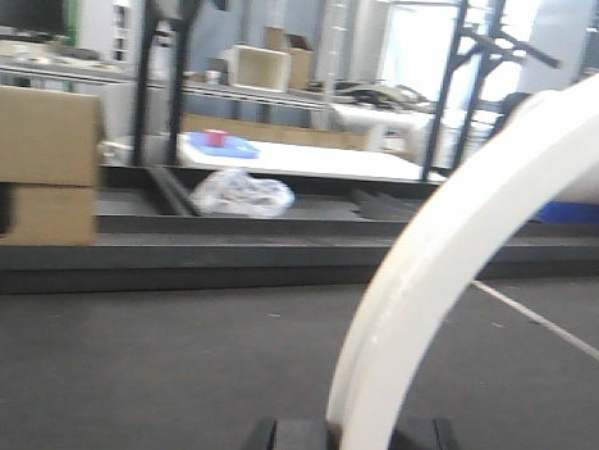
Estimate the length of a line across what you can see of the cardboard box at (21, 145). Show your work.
True size ≈ 13.5 cm
Opposite edges: (20, 182), (25, 88)
Size in the image = √((25 − 20)² + (182 − 88)²) = 94 px
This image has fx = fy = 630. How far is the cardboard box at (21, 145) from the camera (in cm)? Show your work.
Distance from the camera = focal length × true size ÷ size in the image = 630 × 13.5 ÷ 94 = 90.5 cm
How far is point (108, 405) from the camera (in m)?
0.710
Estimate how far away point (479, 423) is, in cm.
78.9
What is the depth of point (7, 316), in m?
0.866
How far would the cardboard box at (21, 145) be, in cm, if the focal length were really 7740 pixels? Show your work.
Distance from the camera = focal length × true size ÷ size in the image = 7740 × 13.5 ÷ 94 = 1111.6 cm
